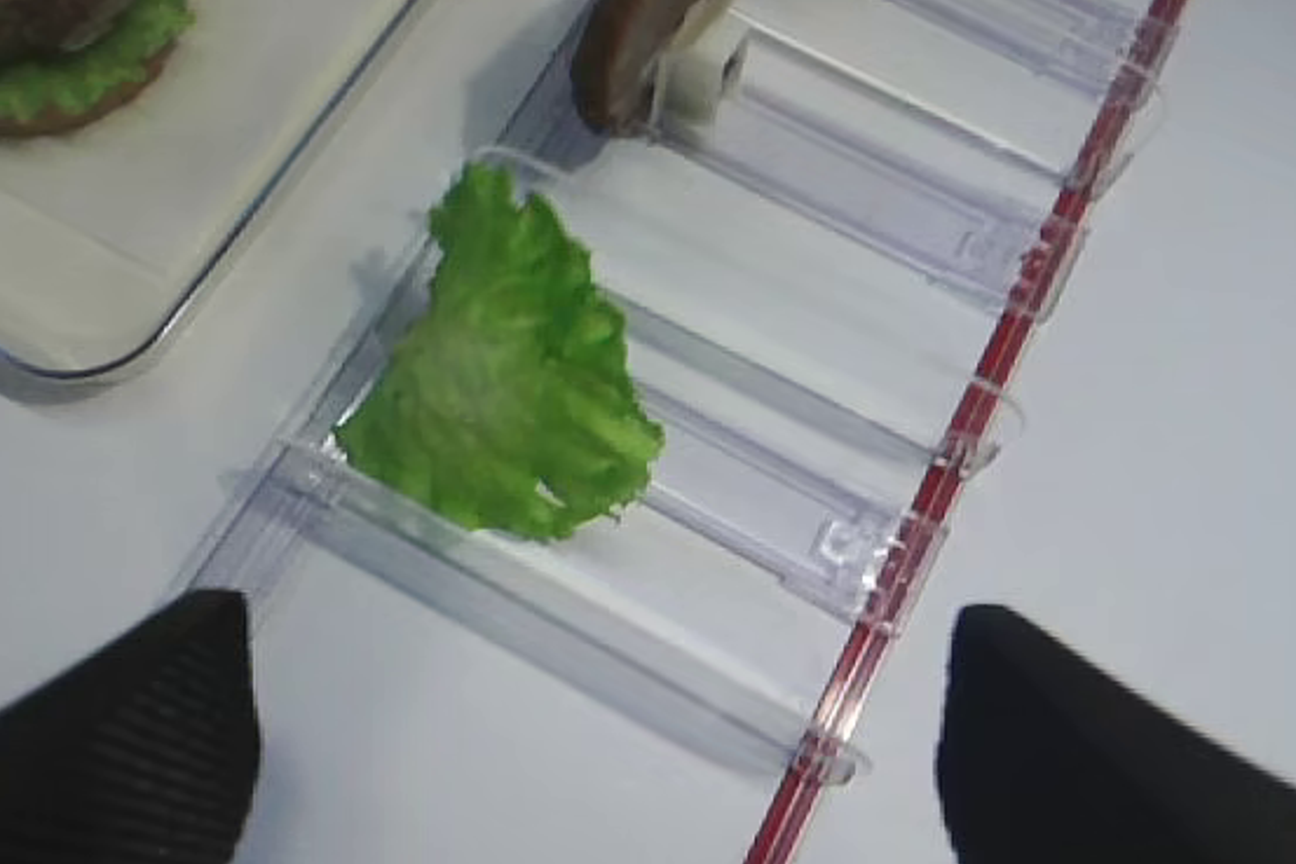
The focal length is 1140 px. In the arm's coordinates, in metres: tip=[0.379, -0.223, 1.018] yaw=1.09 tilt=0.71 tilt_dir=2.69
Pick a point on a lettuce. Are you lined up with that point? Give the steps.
Lettuce: at (502, 420)
Spot straight below the gripper: (619, 757)
Offset right in the image ≈ -0.032 m
Offset up in the image ≈ 0.083 m
Image right, in the arm's axes = (cos(yaw), sin(yaw)) = (cos(1.09), sin(1.09)) = (0.462, 0.887)
Image up, in the arm's axes = (-sin(yaw), cos(yaw)) = (-0.887, 0.462)
Move = offset right × image right + offset up × image up = -0.032 × (0.462, 0.887) + 0.083 × (-0.887, 0.462) = (-0.088, 0.010) m
New position = tip + move = (0.379, -0.223) + (-0.088, 0.010) = (0.291, -0.213) m
Distance to move = √((-0.088)² + 0.010²) = 0.089 m
Lined up (within 0.02 m)? 0.089 ≥ 0.02, so no
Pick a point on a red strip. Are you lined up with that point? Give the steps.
Red strip: at (788, 818)
Spot straight below the gripper: (619, 757)
Offset right in the image ≈ 0.047 m
Offset up in the image ≈ -0.015 m
Image right, in the arm's axes = (cos(yaw), sin(yaw)) = (cos(1.09), sin(1.09)) = (0.462, 0.887)
Image up, in the arm's axes = (-sin(yaw), cos(yaw)) = (-0.887, 0.462)
Move = offset right × image right + offset up × image up = 0.047 × (0.462, 0.887) + (-0.015) × (-0.887, 0.462) = (0.035, 0.035) m
New position = tip + move = (0.379, -0.223) + (0.035, 0.035) = (0.414, -0.188) m
Distance to move = √(0.035² + 0.035²) = 0.049 m
Lined up (within 0.02 m)? 0.049 ≥ 0.02, so no
